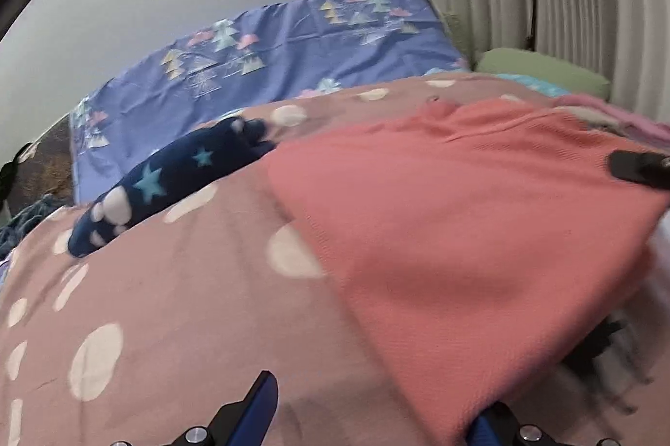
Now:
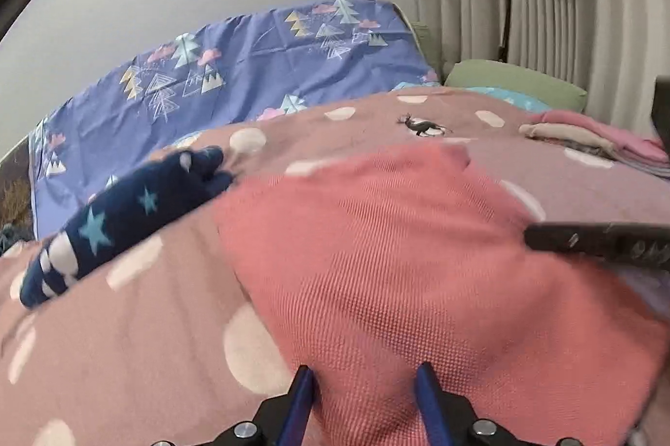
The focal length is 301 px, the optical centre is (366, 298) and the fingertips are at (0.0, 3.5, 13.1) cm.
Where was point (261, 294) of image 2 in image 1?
[310, 226]
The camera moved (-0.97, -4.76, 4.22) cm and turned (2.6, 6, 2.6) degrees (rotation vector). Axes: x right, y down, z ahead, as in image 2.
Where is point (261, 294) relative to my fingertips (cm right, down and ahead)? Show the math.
Same point in image 1: (310, 226)
Lens distortion: too large to triangulate
Depth by eye ≈ 14.7 cm
Right of the camera ≈ -5.4 cm
Down from the camera ≈ -0.2 cm
Offset = (right, down, depth) - fingertips = (-5.4, -0.2, 14.7) - (0.0, 3.5, 13.1) = (-5.4, -3.7, 1.6) cm
Is that point where the fingertips would close? no
